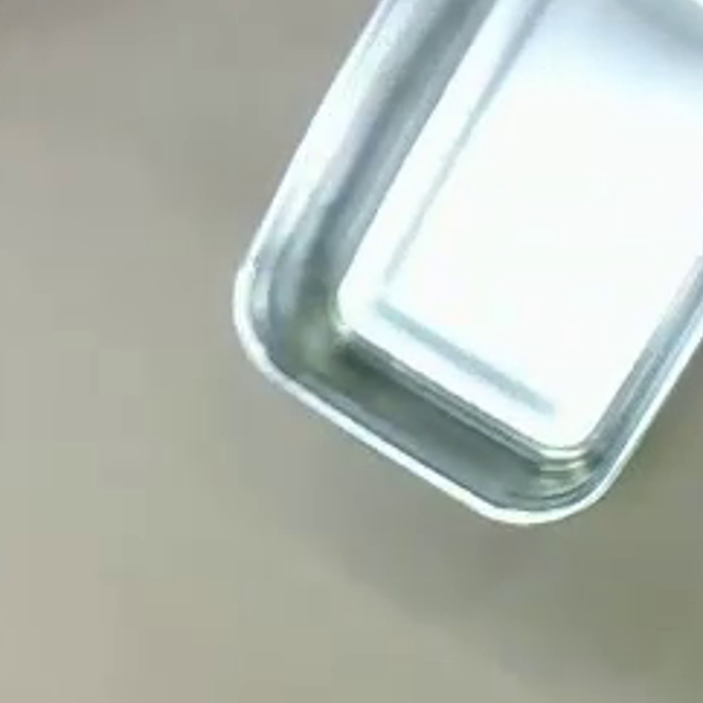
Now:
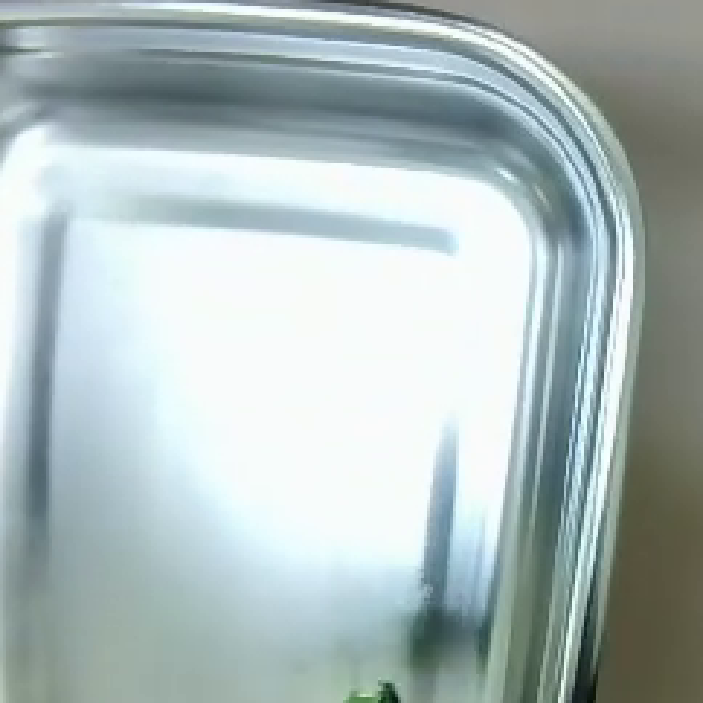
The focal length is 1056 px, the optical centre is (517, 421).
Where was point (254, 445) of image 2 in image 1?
[608, 124]
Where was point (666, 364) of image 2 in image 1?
out of view
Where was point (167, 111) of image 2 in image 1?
out of view
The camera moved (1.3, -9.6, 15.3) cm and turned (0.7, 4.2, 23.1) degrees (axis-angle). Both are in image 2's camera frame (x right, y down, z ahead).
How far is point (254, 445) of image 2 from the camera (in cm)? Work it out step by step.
Same point in image 1: (608, 124)
Lens distortion: too large to triangulate
Depth ≈ 18.1 cm
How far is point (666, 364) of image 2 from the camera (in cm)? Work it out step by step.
Same point in image 1: out of view, so can't triangulate
Depth ≈ 17.7 cm
